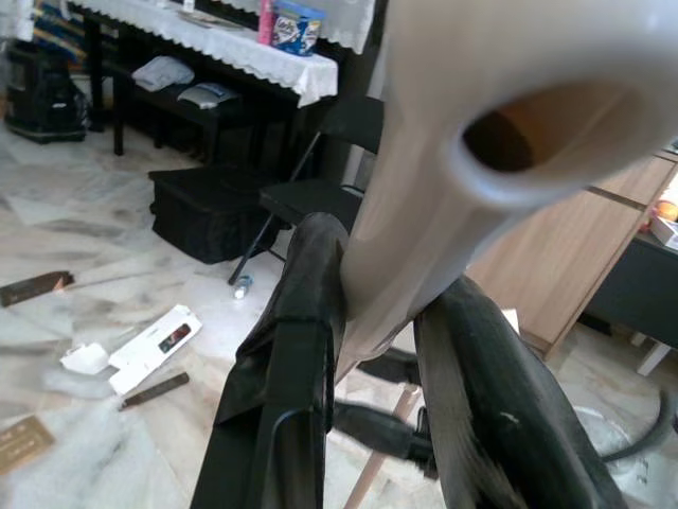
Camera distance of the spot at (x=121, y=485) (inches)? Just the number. 35.9
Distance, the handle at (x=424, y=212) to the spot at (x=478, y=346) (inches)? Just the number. 0.9
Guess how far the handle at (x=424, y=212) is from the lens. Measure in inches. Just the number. 2.8
